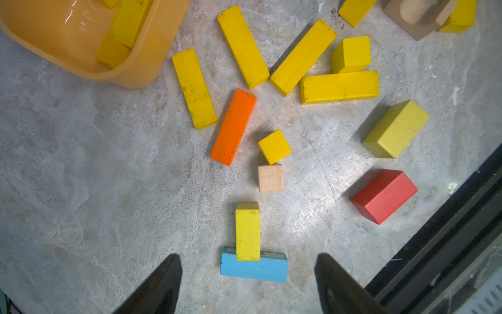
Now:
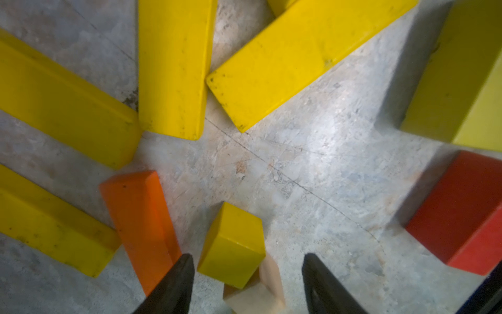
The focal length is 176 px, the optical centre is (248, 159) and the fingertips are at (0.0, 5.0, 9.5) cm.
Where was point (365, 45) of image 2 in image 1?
[358, 102]
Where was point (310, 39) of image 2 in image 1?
[342, 85]
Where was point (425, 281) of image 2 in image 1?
[351, 248]
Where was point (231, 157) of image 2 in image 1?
[290, 114]
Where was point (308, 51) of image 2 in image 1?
[339, 89]
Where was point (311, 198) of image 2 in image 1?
[313, 155]
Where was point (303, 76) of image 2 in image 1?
[335, 95]
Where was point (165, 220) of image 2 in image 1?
[245, 122]
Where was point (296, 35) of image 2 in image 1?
[338, 81]
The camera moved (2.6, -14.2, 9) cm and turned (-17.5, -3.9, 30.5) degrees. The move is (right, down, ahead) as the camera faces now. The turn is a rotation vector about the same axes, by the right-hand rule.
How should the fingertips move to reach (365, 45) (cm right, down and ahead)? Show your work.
Match in image 1: (358, 102)
Lens distortion: small
Without the rotation = (358, 102) rotated by (17.5, 3.9, -30.5) degrees = (329, -39)
Shift in y = -39 − 45 = -84 px
Pixels from centre = -39 − 159 = -198 px
Depth = (focal length × move down − pixels from centre × move ahead) / shift = (176 × (-14.2) − (-198) × 9) / (-84) = (-2499.2 − (-1782)) / (-84) = -717.2 / (-84) = 8.5 cm
Right of the camera ≈ 5.7 cm
Down from the camera ≈ -5.2 cm
Offset = (right, down, depth) − fingertips = (5.7, -5.2, 8.5) − (0.0, 5.0, 9.5) = (5.7, -10.2, -1.0) cm
If I closed now, would that point be between the fingertips? no
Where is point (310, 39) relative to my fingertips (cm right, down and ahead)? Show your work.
Match in image 1: (342, 85)
Lens distortion: small, but non-square pixels can throw off triangulation
Estimated depth ≈ 7.6 cm
Right of the camera ≈ 2.7 cm
Down from the camera ≈ -4.8 cm
Offset = (right, down, depth) − fingertips = (2.7, -4.8, 7.6) − (0.0, 5.0, 9.5) = (2.7, -9.8, -1.9) cm
If I closed now, would that point be between the fingertips? no
